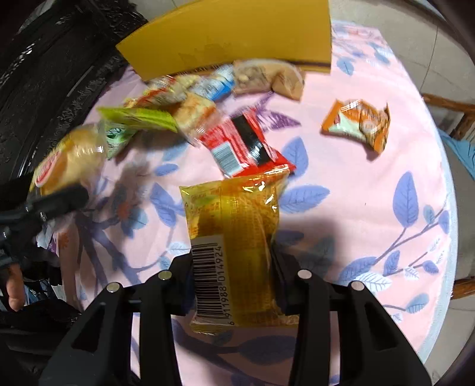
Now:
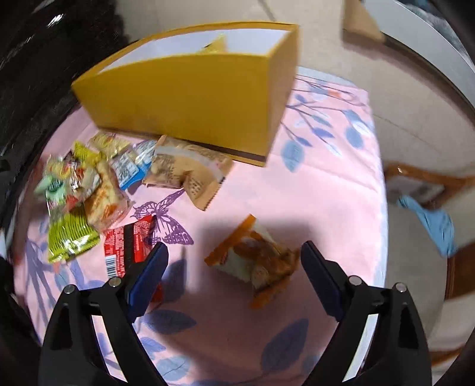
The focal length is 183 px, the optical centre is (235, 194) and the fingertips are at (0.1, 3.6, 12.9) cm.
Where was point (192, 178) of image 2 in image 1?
[284, 75]
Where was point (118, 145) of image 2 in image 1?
[187, 79]
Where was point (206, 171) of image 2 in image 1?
[292, 72]
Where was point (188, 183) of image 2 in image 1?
[280, 81]
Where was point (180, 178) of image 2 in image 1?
[271, 80]
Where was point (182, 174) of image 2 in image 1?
[275, 75]
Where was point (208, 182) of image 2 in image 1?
[295, 81]
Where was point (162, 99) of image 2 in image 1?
[241, 25]
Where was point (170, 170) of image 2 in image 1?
[262, 73]
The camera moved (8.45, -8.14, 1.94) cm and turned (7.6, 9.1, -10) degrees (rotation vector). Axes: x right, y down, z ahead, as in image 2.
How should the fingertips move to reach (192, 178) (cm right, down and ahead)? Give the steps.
Match in image 1: (284, 75)
Lens distortion: too large to triangulate
Depth by eye ≈ 16.3 cm
Right of the camera ≈ -4.0 cm
Down from the camera ≈ -1.5 cm
From the fingertips = (right, down, depth) - fingertips = (-4.0, -1.5, 16.3) - (0.1, 3.6, 12.9) = (-4.1, -5.1, 3.4) cm
Between the fingers? no
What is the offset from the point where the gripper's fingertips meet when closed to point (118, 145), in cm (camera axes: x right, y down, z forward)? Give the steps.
Match in image 1: (187, 79)
Lens distortion: too large to triangulate
Depth by eye ≈ 20.6 cm
Right of the camera ≈ -16.1 cm
Down from the camera ≈ -6.7 cm
From the fingertips = (right, down, depth) - fingertips = (-16.1, -6.7, 20.6) - (0.1, 3.6, 12.9) = (-16.2, -10.3, 7.7) cm
Between the fingers? no
